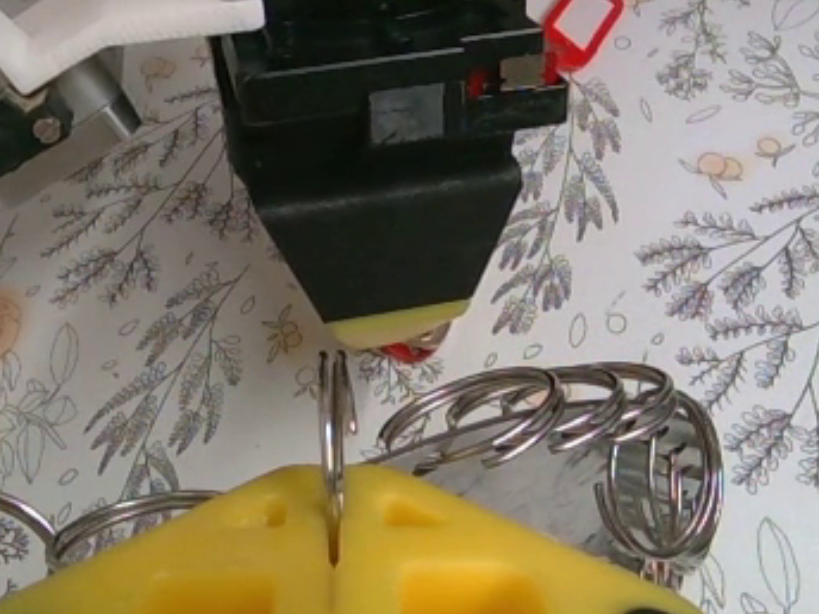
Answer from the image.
Which border of the image, left or right, is farther from the red tag located at <589, 5>?
(A) right
(B) left
(B)
When listing objects in order starting from the image's right edge, does the red tag located at <589, 5> come after or before the gripper?
(A) before
(B) after
(A)
